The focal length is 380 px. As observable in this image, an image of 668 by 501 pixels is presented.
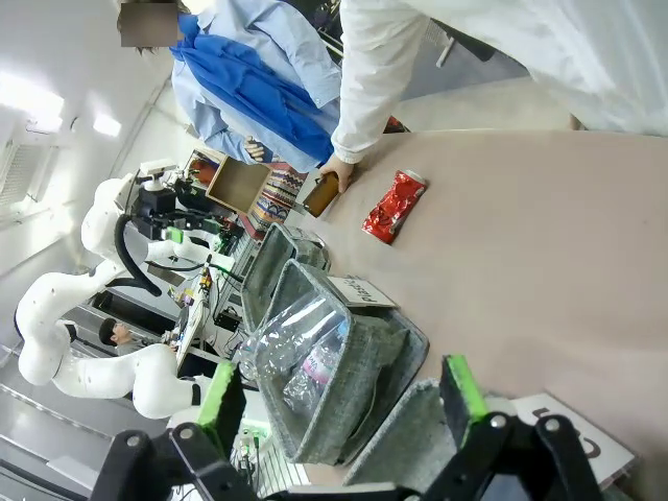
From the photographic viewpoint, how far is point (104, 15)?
235.1cm

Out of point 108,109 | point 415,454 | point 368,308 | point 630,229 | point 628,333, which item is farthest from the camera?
point 108,109

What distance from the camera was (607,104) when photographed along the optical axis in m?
0.295

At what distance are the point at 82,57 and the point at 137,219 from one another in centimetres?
300.1

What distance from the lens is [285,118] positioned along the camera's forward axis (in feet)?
3.547

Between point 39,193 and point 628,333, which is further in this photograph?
point 39,193

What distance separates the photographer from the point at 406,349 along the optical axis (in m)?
0.460

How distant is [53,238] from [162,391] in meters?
3.791

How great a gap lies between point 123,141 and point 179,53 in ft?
15.230

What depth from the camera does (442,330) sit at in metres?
0.434

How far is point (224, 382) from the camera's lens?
0.419 ft

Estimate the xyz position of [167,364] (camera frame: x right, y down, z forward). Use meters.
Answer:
(-0.453, 0.289, 0.924)

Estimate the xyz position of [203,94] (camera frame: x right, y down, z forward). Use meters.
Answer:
(-0.438, -0.542, 1.119)

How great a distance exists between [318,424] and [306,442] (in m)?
0.030

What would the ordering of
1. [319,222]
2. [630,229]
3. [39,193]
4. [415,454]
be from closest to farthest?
[630,229] < [415,454] < [319,222] < [39,193]

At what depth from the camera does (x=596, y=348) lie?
25.8cm

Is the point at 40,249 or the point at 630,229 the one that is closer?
the point at 630,229

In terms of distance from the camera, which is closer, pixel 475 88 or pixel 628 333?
pixel 628 333

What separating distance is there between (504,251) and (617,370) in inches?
7.74

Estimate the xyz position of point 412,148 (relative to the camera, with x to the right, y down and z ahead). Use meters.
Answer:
(0.149, -0.209, 0.692)

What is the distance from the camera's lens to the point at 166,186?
0.697 metres

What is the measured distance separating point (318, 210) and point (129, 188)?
0.449 metres

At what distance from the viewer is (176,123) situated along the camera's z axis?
578.9cm
